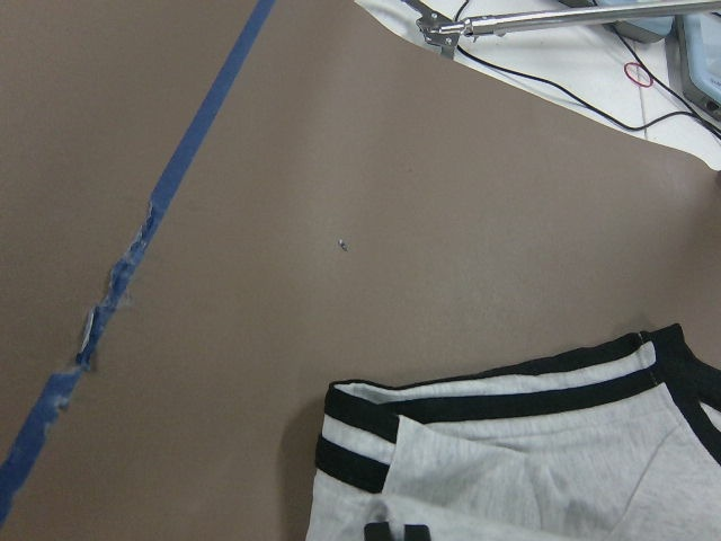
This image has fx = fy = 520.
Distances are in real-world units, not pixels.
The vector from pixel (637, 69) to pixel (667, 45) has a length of 0.10 m.
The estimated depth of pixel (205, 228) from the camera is 0.26 m.
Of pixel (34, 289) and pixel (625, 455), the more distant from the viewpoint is pixel (625, 455).
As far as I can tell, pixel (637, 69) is 0.67 m from the camera.
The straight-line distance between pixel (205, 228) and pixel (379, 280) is 0.09 m.
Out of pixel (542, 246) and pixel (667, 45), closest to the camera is pixel (542, 246).
